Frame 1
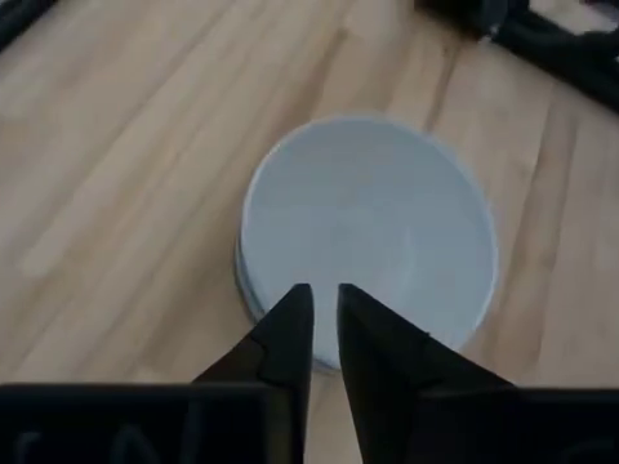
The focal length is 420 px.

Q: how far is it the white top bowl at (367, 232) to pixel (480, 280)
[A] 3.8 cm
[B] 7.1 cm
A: B
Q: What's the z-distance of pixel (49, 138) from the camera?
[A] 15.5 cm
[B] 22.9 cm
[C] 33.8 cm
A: C
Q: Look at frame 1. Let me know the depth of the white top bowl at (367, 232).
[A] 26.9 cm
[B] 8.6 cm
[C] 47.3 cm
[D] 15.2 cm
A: A
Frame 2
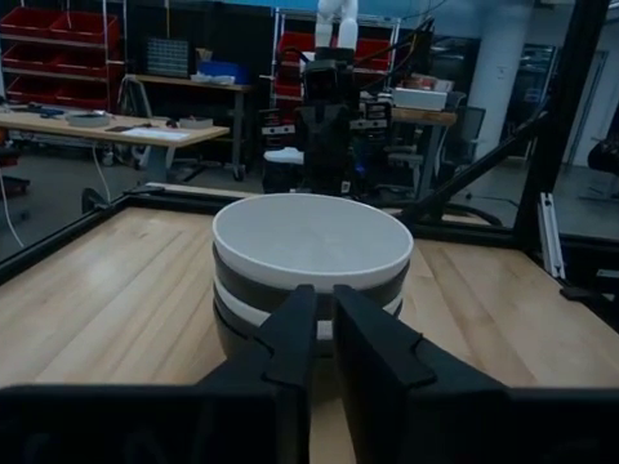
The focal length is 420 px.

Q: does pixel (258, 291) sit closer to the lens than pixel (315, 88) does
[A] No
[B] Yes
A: B
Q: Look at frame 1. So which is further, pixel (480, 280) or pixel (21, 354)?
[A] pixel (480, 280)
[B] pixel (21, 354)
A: B
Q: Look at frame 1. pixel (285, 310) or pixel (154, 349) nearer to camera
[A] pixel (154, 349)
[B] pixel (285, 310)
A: B
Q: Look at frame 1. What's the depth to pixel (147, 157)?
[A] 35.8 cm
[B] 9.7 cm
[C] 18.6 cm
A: A
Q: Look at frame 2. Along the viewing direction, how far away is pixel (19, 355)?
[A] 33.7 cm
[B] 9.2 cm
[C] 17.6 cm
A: A
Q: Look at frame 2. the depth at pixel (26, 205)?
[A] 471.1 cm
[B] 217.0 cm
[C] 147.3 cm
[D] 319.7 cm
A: D
